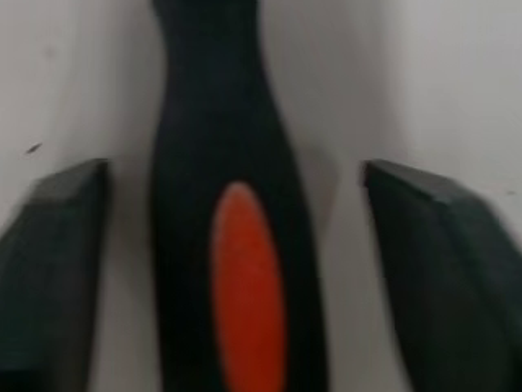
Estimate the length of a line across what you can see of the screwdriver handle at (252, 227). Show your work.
True span ≈ 2.2 cm
Endpoints: (153, 234), (311, 223)
Apparent span = √((311 − 153)² + (234 − 223)²) = 158 px
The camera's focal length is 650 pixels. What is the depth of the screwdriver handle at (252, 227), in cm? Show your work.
Distance from the camera = focal length × true span / apparent span = 650 × 2.2 / 158 = 9.1 cm
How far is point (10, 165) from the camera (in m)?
0.102
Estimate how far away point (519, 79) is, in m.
0.109
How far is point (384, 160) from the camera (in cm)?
10.5
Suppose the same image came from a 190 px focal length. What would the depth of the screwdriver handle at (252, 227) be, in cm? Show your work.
Distance from the camera = focal length × true span / apparent span = 190 × 2.2 / 158 = 2.6 cm
